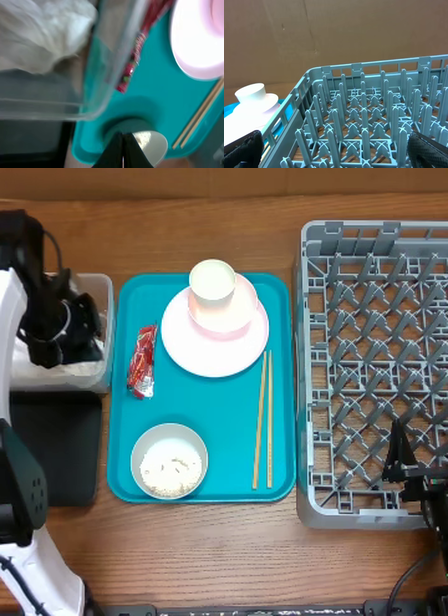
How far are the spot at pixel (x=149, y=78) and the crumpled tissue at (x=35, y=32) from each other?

16.7 cm.

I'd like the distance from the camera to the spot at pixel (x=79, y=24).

14.0 cm.

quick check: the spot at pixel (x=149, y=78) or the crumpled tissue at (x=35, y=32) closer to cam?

The crumpled tissue at (x=35, y=32).

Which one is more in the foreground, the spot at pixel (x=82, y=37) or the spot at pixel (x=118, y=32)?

The spot at pixel (x=118, y=32).

